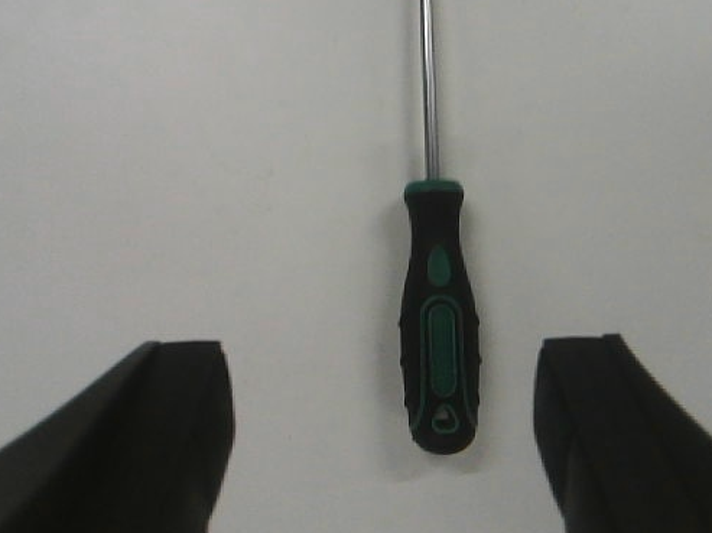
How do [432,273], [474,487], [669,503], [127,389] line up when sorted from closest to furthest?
[669,503] → [127,389] → [432,273] → [474,487]

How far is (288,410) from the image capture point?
1.024 ft

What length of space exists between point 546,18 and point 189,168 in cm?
17.6

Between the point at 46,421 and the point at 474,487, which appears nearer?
the point at 46,421

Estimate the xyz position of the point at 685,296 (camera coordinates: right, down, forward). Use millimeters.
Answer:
(143, 13, 309)

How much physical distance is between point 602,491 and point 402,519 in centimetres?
24.1

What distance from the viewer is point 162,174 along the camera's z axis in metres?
0.319

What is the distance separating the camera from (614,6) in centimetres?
31.7

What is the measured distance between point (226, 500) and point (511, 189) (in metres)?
0.179

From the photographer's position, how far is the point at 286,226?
1.039ft

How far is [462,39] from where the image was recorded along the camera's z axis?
319mm

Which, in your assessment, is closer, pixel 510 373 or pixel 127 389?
pixel 127 389

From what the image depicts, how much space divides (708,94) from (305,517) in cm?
25.5

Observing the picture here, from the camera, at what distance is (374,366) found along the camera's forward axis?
312 millimetres

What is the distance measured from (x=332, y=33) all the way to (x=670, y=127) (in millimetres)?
159

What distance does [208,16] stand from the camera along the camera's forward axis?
32.3 cm

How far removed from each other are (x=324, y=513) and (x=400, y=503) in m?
0.032

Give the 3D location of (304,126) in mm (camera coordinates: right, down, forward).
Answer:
(-23, -63, 319)

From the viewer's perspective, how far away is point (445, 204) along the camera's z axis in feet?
0.956

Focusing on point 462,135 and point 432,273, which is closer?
point 432,273

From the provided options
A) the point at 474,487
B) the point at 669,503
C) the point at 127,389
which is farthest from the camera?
the point at 474,487

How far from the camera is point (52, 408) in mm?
315

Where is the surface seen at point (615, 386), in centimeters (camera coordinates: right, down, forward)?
(3.5, 1.6, 9.6)
